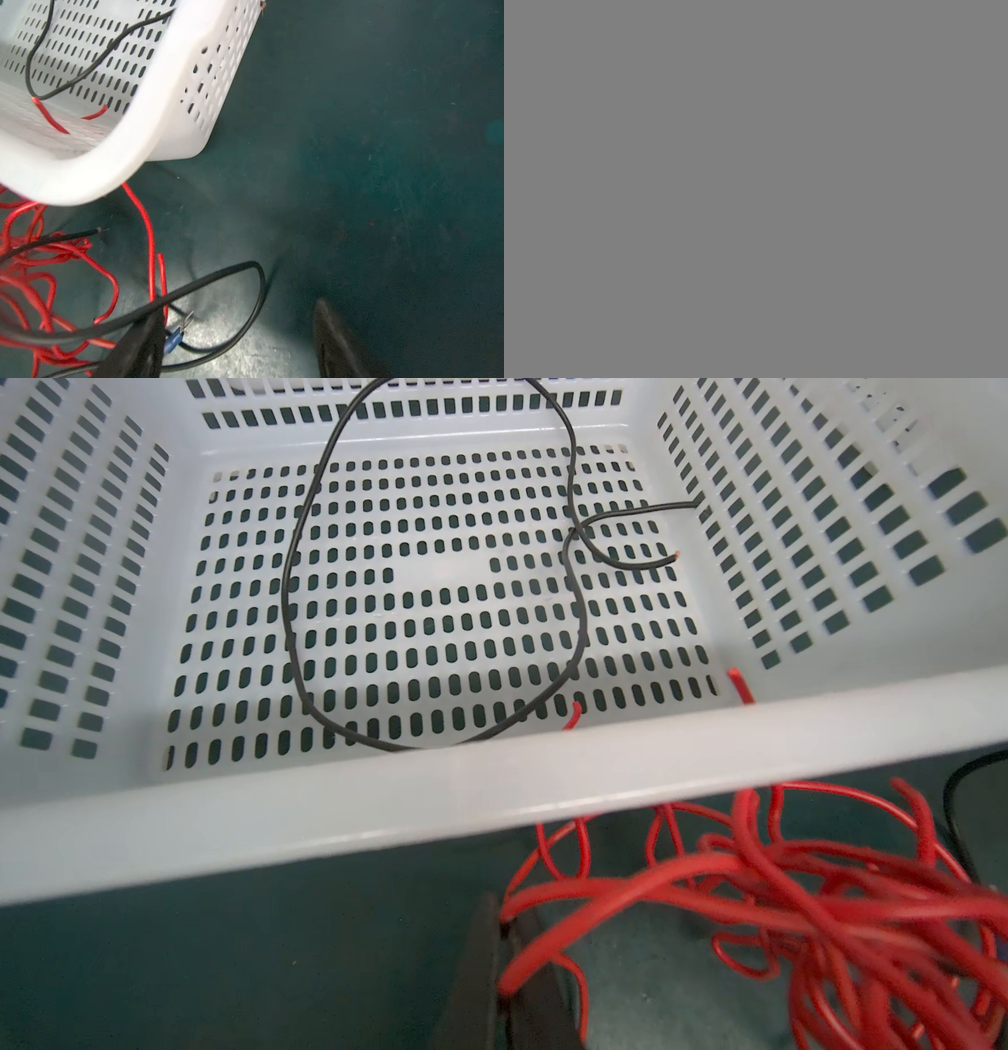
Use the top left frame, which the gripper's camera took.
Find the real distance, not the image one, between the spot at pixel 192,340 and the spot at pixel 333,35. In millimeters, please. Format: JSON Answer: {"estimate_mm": 214}
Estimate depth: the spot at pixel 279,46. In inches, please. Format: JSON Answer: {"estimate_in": 7.1}
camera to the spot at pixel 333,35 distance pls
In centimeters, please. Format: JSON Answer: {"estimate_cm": 17.4}
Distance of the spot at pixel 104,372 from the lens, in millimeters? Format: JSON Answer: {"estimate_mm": 63}
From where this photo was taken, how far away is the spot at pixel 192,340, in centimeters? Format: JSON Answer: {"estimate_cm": 16.1}
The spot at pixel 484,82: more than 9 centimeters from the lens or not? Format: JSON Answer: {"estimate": true}
